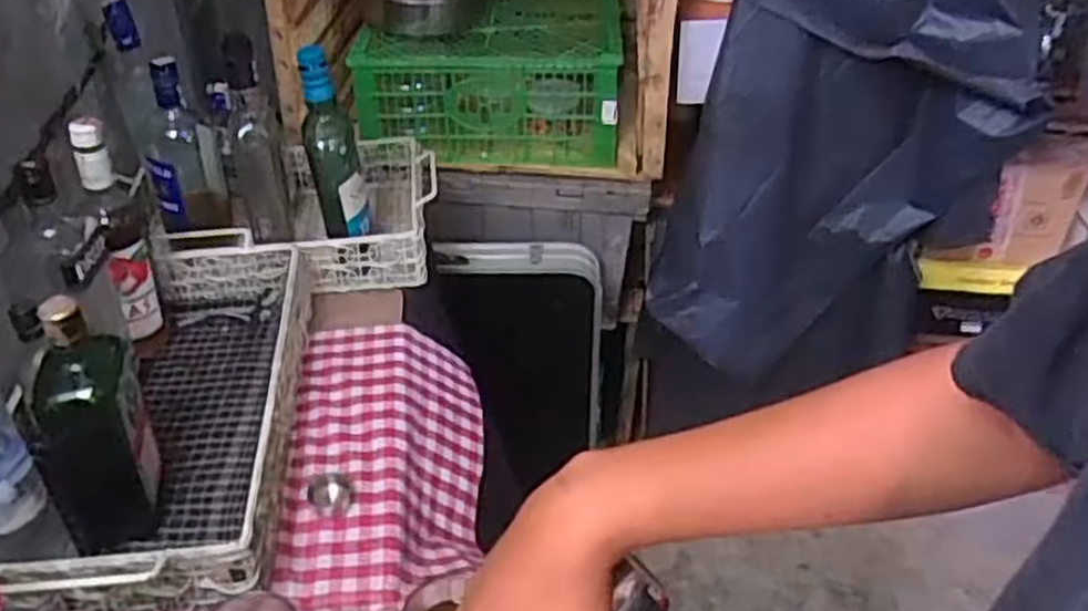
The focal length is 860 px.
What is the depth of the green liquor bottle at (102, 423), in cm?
71.6
